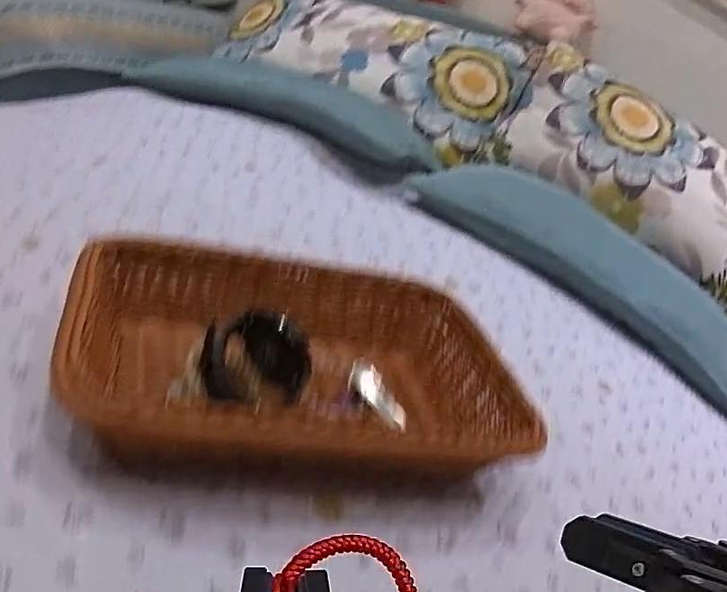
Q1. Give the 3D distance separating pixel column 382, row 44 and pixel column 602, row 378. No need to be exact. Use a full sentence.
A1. As the crow flies, pixel column 382, row 44 to pixel column 602, row 378 is 83 cm.

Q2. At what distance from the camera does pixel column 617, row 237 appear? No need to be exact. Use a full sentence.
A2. Pixel column 617, row 237 sits 86 cm from the camera.

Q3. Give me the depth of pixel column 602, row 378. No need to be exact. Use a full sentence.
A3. Looking through the camera, pixel column 602, row 378 is about 64 cm away.

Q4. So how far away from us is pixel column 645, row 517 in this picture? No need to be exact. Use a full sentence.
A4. The z-distance from the camera to pixel column 645, row 517 is 41 cm.

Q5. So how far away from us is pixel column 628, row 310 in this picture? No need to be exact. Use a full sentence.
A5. The depth of pixel column 628, row 310 is 77 cm.

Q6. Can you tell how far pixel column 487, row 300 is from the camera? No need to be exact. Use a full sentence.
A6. From where the picture was taken, pixel column 487, row 300 is about 69 cm away.

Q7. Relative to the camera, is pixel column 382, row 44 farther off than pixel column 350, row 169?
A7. yes

